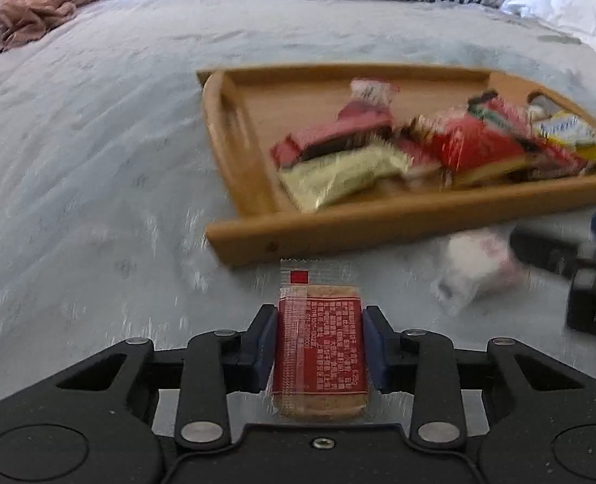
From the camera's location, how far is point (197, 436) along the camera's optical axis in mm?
62

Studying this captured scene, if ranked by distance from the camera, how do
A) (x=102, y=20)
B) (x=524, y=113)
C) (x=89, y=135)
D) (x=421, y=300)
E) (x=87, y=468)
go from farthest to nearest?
(x=102, y=20) > (x=524, y=113) > (x=89, y=135) > (x=421, y=300) > (x=87, y=468)

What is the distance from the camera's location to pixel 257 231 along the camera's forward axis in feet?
0.626

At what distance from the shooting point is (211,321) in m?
0.175

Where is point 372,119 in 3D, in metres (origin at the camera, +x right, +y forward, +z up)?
(0.052, 0.273, 0.086)

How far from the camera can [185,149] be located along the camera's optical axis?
27.5 centimetres

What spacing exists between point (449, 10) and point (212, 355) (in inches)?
49.44

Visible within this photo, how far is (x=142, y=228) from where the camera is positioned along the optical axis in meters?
0.215

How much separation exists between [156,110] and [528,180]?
29.2cm

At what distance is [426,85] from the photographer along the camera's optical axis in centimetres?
40.0

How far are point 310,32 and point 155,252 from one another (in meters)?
0.541

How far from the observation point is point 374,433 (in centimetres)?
6.2

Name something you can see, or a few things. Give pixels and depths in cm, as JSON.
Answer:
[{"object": "wooden tray", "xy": [396, 222], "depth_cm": 20.8}, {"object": "red-labelled snack bar", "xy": [320, 353], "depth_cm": 13.2}]

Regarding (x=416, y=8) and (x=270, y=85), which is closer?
(x=270, y=85)

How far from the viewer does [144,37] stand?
603 mm

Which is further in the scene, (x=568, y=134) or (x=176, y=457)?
(x=568, y=134)

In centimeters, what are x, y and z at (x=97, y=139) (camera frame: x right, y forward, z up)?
(-15.9, 28.4, 7.8)

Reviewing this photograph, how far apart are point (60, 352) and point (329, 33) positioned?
62.0 centimetres
